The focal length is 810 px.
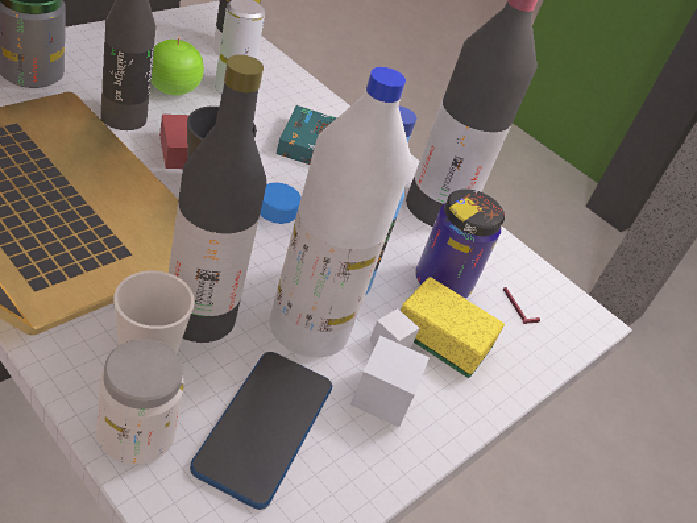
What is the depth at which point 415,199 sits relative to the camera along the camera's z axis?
41.12 inches

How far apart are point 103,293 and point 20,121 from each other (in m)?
0.305

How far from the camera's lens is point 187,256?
74.4 cm

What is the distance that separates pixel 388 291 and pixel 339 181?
27.4 cm

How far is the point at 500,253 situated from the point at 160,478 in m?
0.530

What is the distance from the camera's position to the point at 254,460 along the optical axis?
2.384 feet

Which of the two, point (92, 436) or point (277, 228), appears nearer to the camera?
point (92, 436)

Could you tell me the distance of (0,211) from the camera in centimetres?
86.2

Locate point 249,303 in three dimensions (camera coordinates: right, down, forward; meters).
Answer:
(-0.107, 0.045, 0.872)

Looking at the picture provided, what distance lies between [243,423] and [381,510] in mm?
147

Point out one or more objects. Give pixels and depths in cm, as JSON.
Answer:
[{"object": "phone", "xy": [261, 430], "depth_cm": 75.1}, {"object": "box", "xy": [302, 133], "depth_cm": 108.3}, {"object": "block", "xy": [395, 330], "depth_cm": 85.1}, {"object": "sponge", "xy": [451, 326], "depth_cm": 86.5}]

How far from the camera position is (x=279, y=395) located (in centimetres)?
78.4

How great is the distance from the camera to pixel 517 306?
967 mm

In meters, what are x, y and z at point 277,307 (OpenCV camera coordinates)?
(-0.073, 0.047, 0.830)

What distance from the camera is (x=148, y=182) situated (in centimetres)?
95.7

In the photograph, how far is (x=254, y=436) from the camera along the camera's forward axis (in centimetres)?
74.4
